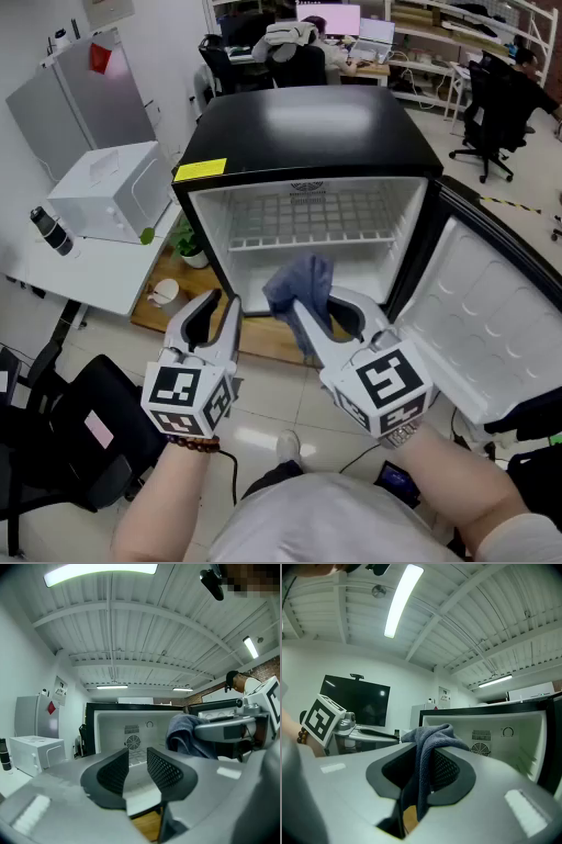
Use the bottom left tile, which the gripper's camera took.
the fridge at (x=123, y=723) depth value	1.5 feet
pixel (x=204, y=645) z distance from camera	5.2 feet
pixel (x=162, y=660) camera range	7.7 feet
